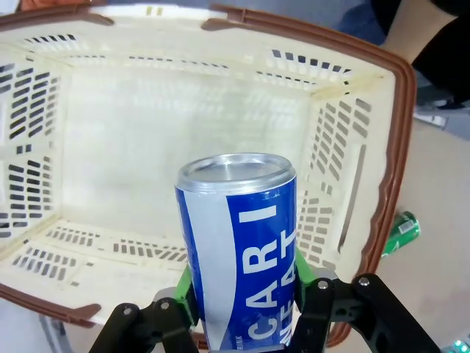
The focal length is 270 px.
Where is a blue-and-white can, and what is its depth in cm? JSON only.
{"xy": [238, 243], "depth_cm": 9.4}
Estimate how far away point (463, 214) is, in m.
0.43
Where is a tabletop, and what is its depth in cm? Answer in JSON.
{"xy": [440, 213], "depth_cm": 41.8}
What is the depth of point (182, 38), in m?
0.19
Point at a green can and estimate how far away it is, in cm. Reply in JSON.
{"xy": [400, 232], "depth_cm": 36.3}
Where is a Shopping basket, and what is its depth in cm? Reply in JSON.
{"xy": [400, 147], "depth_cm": 17.3}
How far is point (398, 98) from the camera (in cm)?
16.9
